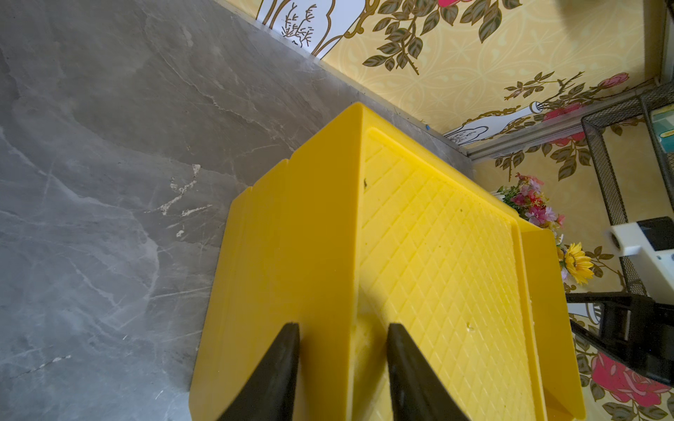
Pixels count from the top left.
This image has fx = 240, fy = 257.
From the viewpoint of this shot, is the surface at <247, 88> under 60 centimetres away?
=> yes
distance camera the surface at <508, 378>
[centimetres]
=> Looks like 13.7 centimetres.
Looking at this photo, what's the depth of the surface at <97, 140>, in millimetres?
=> 212 millimetres, roughly.
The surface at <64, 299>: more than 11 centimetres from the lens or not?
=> yes
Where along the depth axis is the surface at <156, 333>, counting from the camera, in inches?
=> The depth is 8.4 inches.
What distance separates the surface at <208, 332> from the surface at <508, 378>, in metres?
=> ~0.230 metres
